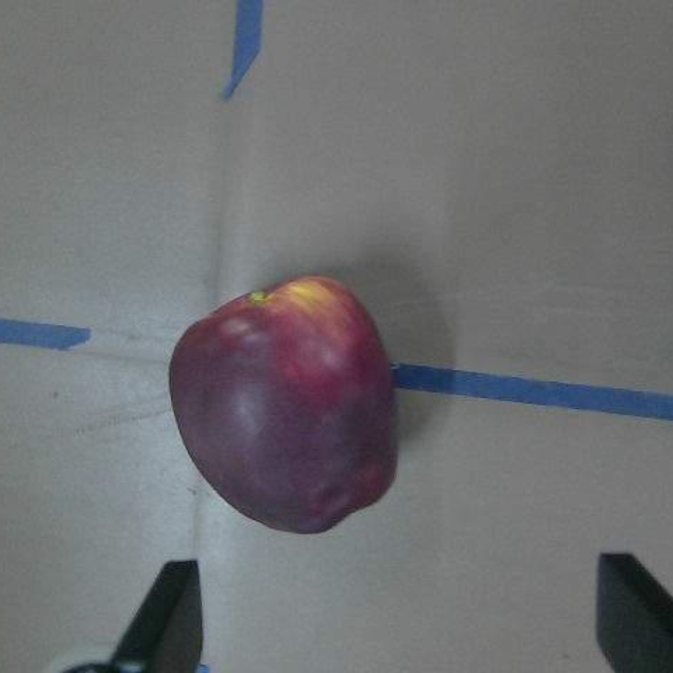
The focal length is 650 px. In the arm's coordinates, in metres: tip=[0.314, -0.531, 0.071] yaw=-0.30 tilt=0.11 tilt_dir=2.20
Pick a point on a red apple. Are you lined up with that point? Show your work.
Red apple: at (282, 384)
Where the gripper would land: (397, 485)
Gap right in the image ≈ -0.031 m
Gap up in the image ≈ 0.044 m
Image right, in the arm's axes = (cos(yaw), sin(yaw)) = (cos(-0.30), sin(-0.30)) = (0.955, -0.296)
Image up, in the arm's axes = (-sin(yaw), cos(yaw)) = (0.296, 0.955)
Move = gap right * image right + gap up * image up = -0.031 * (0.955, -0.296) + 0.044 * (0.296, 0.955) = (-0.017, 0.051) m
Goal = tip + move = (0.314, -0.531) + (-0.017, 0.051) = (0.297, -0.480) m
Distance to move = sqrt((-0.017)^2 + 0.051^2) = 0.054 m
Lined up (within 0.02 m)? 0.054 >= 0.02, so no
